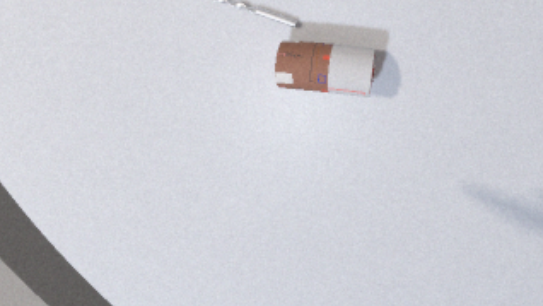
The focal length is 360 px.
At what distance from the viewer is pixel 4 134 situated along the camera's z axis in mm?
414

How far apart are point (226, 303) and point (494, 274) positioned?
361 mm

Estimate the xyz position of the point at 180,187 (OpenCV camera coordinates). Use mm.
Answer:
(-95, 34, 366)

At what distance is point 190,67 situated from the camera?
282mm

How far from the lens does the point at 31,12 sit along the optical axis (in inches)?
11.40

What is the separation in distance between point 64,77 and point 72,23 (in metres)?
0.064

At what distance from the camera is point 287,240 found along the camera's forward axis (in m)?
0.367

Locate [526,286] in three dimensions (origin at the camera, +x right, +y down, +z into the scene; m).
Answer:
(0.282, 0.141, 0.307)

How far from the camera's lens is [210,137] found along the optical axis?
317 millimetres

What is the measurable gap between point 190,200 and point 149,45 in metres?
0.169

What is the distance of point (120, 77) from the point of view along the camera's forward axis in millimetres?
307

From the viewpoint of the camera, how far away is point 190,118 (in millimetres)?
312

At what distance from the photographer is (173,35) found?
0.883ft

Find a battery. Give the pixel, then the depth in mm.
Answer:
[325,67], 218 mm

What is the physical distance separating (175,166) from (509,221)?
324 millimetres
